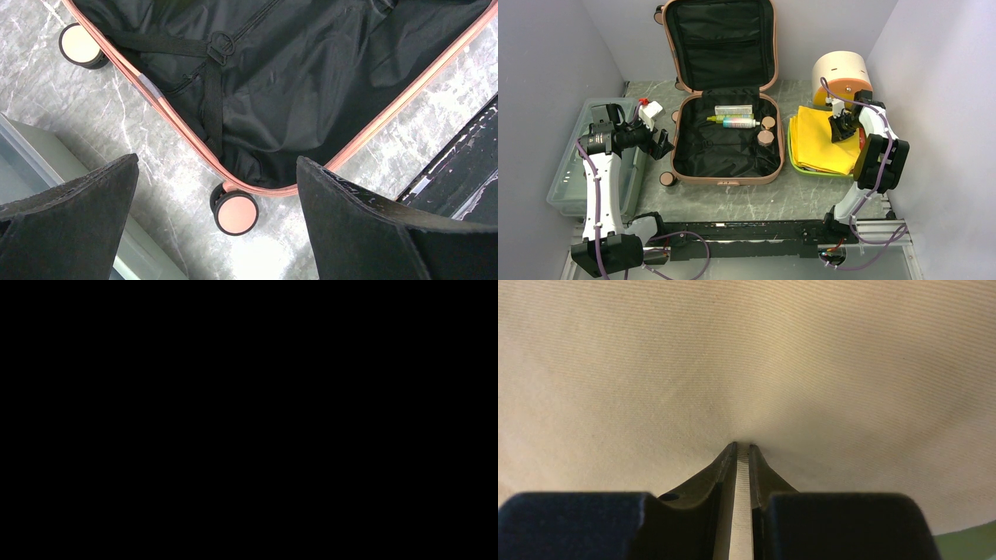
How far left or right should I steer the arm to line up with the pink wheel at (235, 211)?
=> Right by 1.6 centimetres
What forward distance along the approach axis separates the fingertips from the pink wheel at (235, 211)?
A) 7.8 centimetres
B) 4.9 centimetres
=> B
